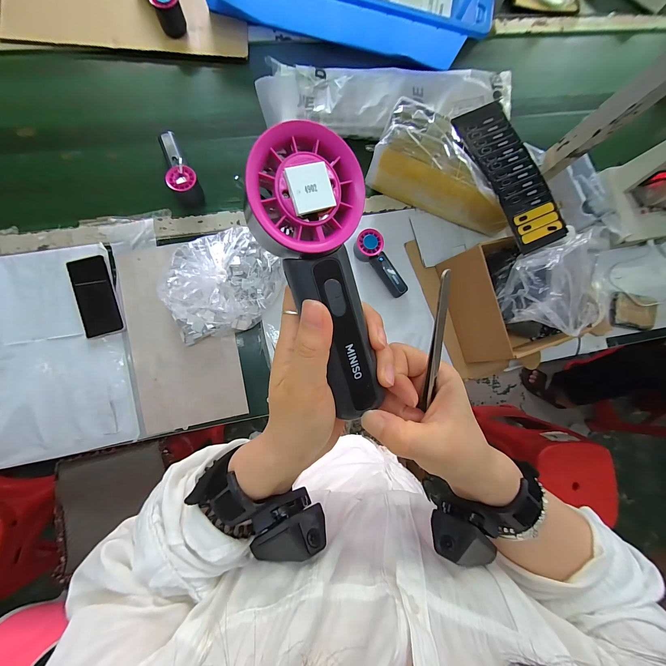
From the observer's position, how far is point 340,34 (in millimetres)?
659

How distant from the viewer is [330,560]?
0.197 metres

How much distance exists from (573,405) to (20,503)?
2.101 m

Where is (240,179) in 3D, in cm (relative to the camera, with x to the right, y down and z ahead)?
(-26.6, -43.9, 81.0)

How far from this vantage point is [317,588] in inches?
7.06

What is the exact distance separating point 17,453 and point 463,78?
1201 mm

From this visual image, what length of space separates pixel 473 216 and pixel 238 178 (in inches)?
25.17

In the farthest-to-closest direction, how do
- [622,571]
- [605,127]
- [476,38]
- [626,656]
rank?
[476,38], [605,127], [622,571], [626,656]

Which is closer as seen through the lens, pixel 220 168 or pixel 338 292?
pixel 338 292

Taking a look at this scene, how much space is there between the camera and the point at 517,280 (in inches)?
21.81

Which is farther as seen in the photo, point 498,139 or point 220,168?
point 220,168

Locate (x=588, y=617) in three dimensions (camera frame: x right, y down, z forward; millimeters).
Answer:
(198, 221, 220)

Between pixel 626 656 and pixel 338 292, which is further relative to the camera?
pixel 626 656

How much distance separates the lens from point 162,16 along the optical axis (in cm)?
60.5

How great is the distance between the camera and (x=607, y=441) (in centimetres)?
144.7

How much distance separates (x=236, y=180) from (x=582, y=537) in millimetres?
976

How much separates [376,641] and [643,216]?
3.190 feet

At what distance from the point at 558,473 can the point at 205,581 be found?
1.066 metres

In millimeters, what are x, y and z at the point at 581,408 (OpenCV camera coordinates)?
(1205, 365, 1378)

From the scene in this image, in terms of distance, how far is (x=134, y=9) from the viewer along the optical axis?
620 millimetres

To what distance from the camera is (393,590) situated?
0.192 meters

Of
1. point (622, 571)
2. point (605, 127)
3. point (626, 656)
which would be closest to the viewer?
point (626, 656)

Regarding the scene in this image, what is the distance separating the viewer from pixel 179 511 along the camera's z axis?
0.219 meters
